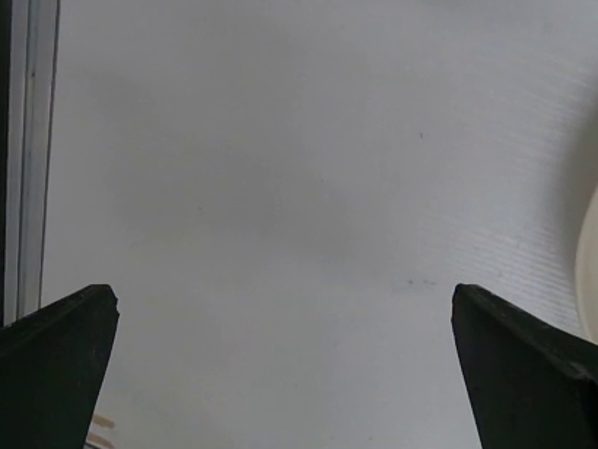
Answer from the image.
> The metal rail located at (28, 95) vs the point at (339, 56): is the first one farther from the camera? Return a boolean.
True
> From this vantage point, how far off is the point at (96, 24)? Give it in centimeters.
Approx. 26.7 centimeters
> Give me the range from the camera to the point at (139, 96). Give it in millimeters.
Approx. 274 millimeters
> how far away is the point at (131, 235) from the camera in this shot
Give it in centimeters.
Approx. 30.8 centimeters
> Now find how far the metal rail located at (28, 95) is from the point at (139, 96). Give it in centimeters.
Approx. 8.0 centimeters
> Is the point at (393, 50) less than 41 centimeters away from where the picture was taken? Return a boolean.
True
